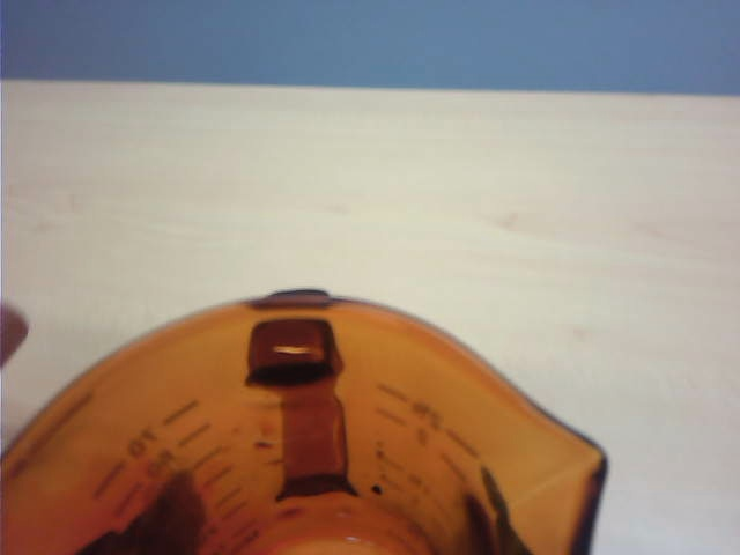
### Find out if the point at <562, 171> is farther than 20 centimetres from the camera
yes

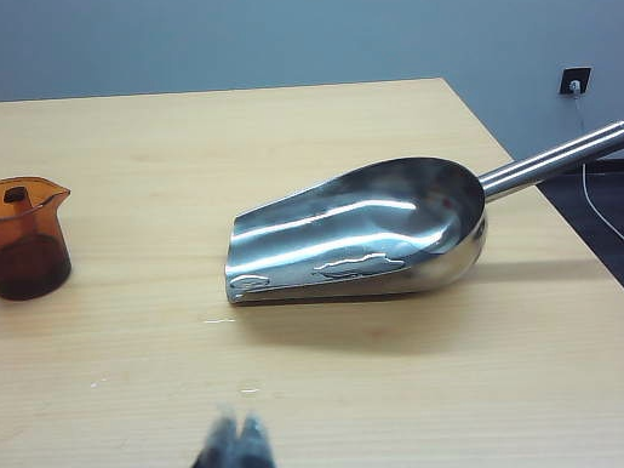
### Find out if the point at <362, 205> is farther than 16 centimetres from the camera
yes

